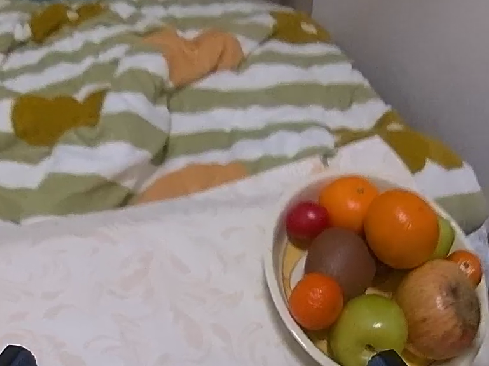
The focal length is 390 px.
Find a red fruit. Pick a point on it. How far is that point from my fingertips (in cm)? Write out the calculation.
Where the fingertips would meet: pixel (202, 341), depth ≈ 13.1 cm
Red fruit: pixel (306, 220), depth ≈ 28.7 cm
Ahead = object depth - fingertip depth = 28.7 - 13.1 = 15.6 cm
Right of the fingertips ≈ 7.8 cm
Down from the fingertips ≈ -4.9 cm
Straight-line distance = √(ahead² + right² + down²) = √(15.6² + 7.8² + (-4.9)²) = 18.1 cm
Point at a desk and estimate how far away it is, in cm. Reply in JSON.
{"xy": [91, 308], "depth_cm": 27.2}
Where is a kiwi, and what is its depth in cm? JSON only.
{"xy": [339, 260], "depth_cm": 26.0}
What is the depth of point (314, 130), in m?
0.630
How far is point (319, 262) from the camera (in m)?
0.265
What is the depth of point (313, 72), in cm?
79.6
